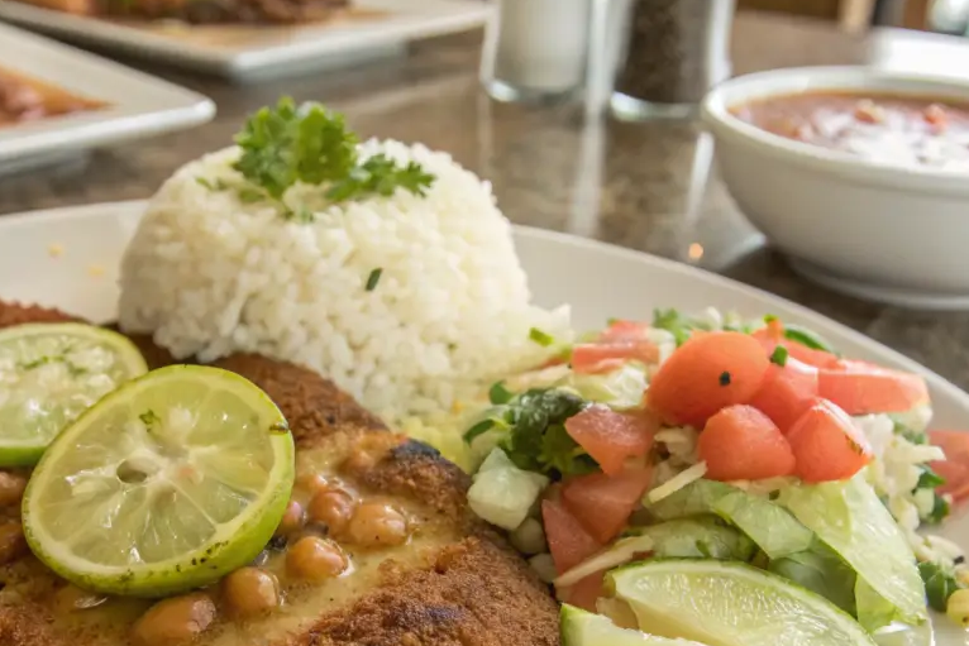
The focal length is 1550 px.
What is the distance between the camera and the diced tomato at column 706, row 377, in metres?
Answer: about 0.296 metres
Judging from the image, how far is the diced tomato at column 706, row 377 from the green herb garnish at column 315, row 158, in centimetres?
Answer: about 12.2 centimetres
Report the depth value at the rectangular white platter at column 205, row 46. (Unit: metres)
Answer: about 0.606 metres
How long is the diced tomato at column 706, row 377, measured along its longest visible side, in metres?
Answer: about 0.024 metres
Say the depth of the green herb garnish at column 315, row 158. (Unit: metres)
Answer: about 0.373 metres
